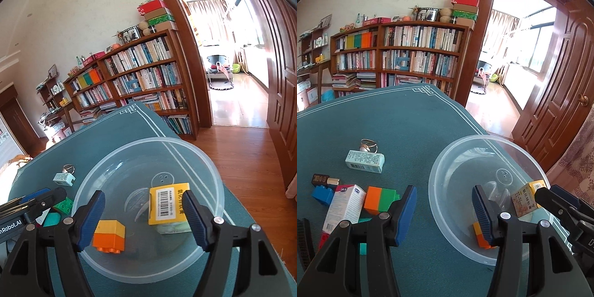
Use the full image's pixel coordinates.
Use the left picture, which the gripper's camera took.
(1) Is the separation between the yellow cardboard box at x=169, y=207 and the camera under 10 inches?
Solution: Yes.
(2) Is the separation between the studded yellow-orange block at x=109, y=235 and the camera under 10 inches?
Solution: Yes.
(3) Is the separation between point x=241, y=66 and the camera under 300 inches?
Solution: Yes.
(4) Is the separation between point x=120, y=150 and the camera under 8 inches?
Solution: No.
